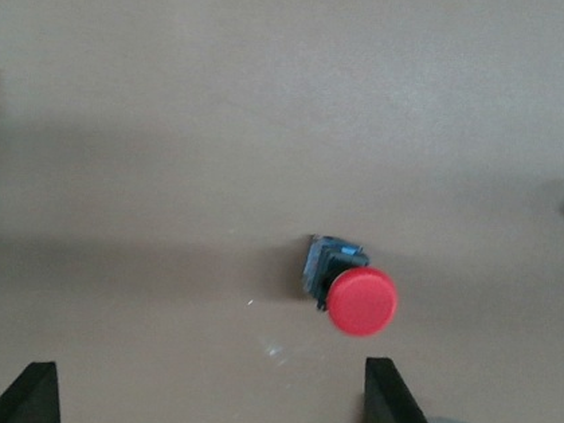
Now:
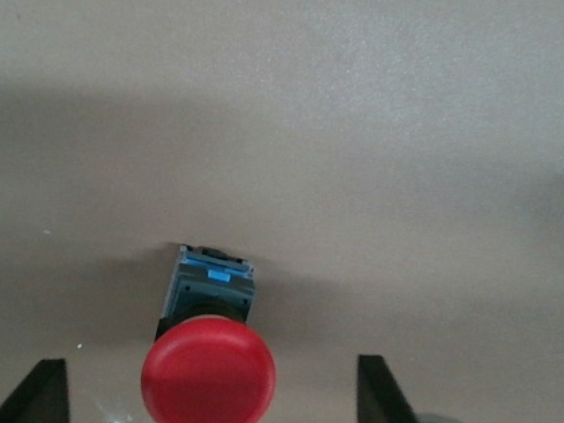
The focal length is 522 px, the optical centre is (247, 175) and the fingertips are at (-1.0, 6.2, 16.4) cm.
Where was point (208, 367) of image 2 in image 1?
[366, 293]
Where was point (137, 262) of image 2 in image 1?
[286, 247]
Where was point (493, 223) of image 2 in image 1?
[503, 214]
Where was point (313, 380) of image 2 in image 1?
[397, 321]
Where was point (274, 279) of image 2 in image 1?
[373, 254]
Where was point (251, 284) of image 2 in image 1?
[364, 255]
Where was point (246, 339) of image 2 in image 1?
[382, 277]
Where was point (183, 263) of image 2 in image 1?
[324, 245]
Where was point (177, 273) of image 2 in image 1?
[323, 251]
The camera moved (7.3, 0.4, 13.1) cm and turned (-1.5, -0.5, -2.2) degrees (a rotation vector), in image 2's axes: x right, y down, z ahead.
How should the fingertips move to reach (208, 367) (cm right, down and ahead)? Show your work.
Same point in image 1: (366, 293)
Lens distortion: small
Without the rotation = (366, 293) rotated by (1.5, 0.5, 2.2) degrees = (366, 283)
Shift in x = 366 - 208 = 158 px
Pixels from centre = 366 - 247 = 119 px
Depth = (focal length × move right - pixels from centre × move ahead) / shift = (522 × 7.3 - 119 × 13.1) / 158 = (3810.6 - 1558.9) / 158 = 2251.7 / 158 = 14.3 cm
Right of the camera = (x - centre x) × depth / focal length = (208 - 247) × 14.3 / 522 = -1.1 cm
Down from the camera = (y - centre y) × depth / focal length = (367 - 175) × 14.3 / 522 = 5.3 cm
From the fingertips = (right, down, depth) - fingertips = (-1.1, 5.3, 14.3) - (-1.0, 6.2, 16.4) = (-0.1, -0.9, -2.1) cm
Between the fingers? maybe
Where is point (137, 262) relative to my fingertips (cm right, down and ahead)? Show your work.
Same point in image 1: (286, 247)
Lens distortion: small
Without the rotation = (286, 247) rotated by (1.5, 0.5, 2.2) degrees = (288, 235)
Shift in x = 288 - 137 = 151 px
Pixels from centre = 288 - 247 = 41 px
Depth = (focal length × move right - pixels from centre × move ahead) / shift = (522 × 7.3 - 41 × 13.1) / 151 = (3810.6 - 537.1) / 151 = 3273.5 / 151 = 21.7 cm
Right of the camera = (x - centre x) × depth / focal length = (137 - 247) × 21.7 / 522 = -4.6 cm
Down from the camera = (y - centre y) × depth / focal length = (262 - 175) × 21.7 / 522 = 3.6 cm
From the fingertips = (right, down, depth) - fingertips = (-4.6, 3.6, 21.7) - (-1.0, 6.2, 16.4) = (-3.6, -2.6, 5.3) cm
Between the fingers? no
